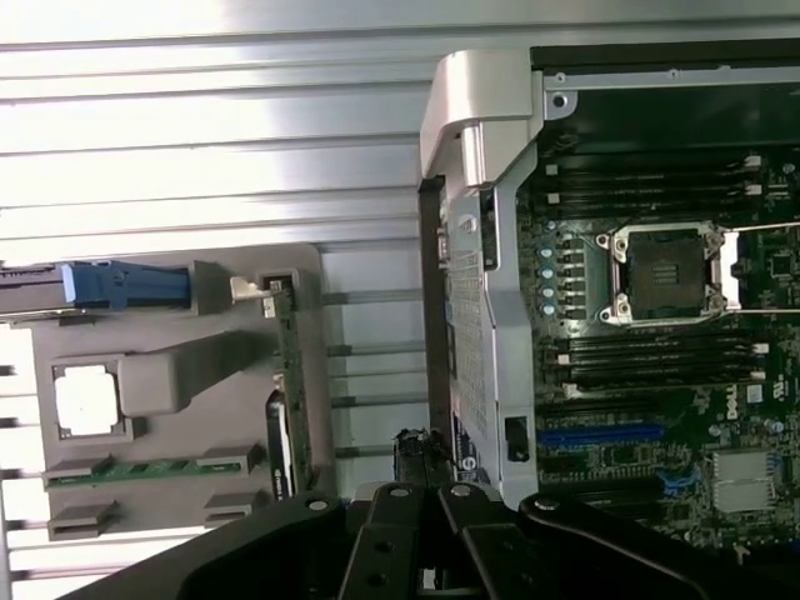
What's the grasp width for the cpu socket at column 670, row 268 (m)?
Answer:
0.088m
